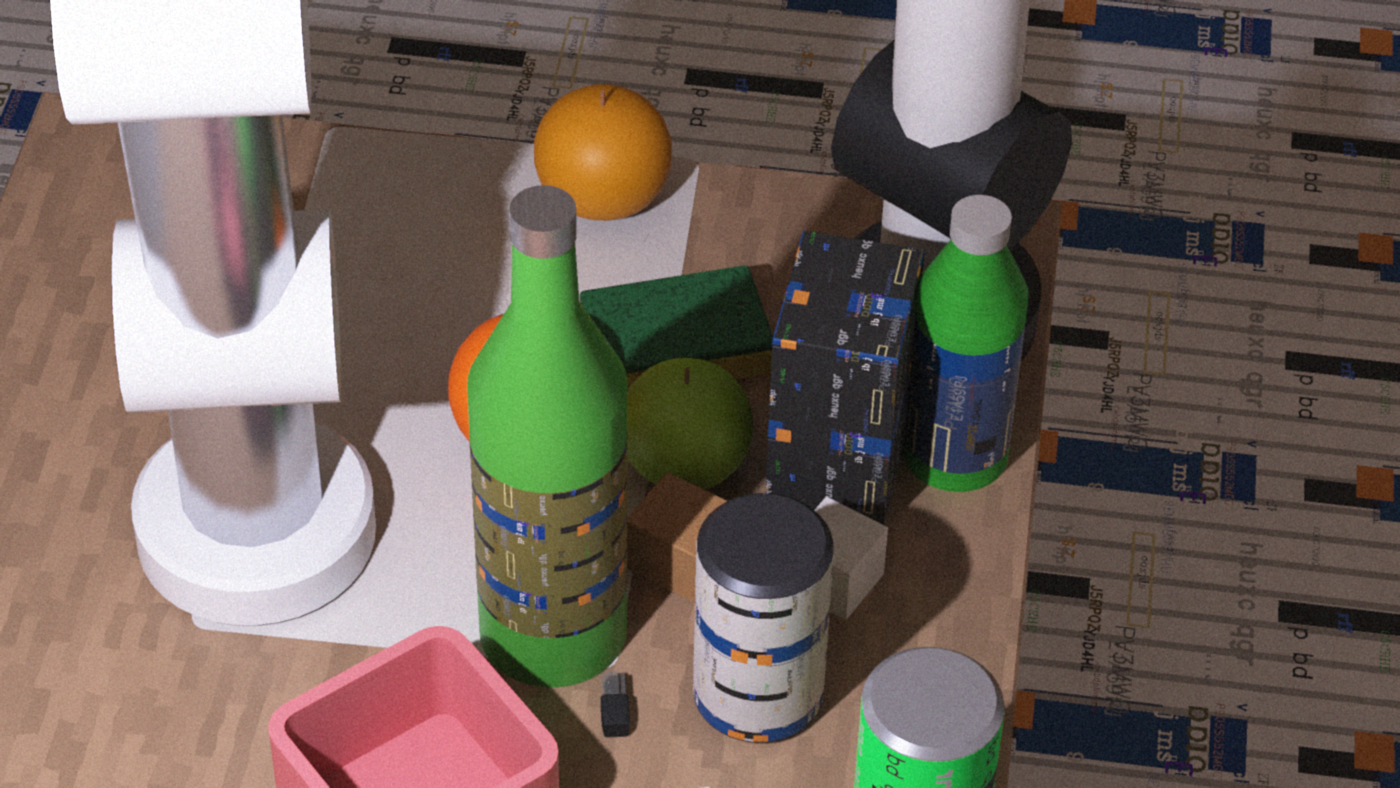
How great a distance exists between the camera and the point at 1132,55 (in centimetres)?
316.0

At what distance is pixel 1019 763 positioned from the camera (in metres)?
2.600

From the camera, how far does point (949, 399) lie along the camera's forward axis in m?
1.751

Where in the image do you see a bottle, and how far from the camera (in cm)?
[966,352], 172.3 cm

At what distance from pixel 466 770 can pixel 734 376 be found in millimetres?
299

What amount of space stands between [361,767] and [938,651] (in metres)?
0.302

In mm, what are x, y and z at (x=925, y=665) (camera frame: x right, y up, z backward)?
(105, -126, -1568)

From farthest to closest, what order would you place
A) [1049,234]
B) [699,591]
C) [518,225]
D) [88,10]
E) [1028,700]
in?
1. [1028,700]
2. [1049,234]
3. [699,591]
4. [518,225]
5. [88,10]

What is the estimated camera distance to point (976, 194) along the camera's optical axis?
1.735 metres

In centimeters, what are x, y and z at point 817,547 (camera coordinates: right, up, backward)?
(5.6, -7.4, -161.5)

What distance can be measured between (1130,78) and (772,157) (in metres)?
0.354

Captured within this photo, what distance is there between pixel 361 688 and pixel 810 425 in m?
0.273

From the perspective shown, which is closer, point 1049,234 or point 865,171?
point 865,171

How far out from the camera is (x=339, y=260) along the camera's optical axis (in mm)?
1913

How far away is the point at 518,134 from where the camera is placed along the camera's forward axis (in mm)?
3073

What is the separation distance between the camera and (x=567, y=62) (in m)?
3.140

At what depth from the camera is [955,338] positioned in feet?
5.636

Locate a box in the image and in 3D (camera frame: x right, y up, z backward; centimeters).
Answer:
(842,372), at (7.2, 1.1, -170.1)

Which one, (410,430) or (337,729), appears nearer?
(337,729)
